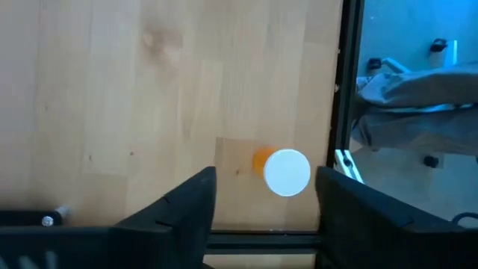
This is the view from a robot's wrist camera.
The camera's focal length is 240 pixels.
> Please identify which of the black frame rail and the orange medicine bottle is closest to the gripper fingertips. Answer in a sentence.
The jaws are nearer to one of the black frame rail and the orange medicine bottle, namely the orange medicine bottle.
